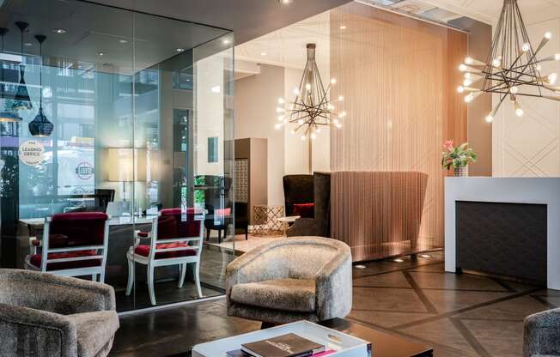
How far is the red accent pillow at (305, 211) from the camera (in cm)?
756.6
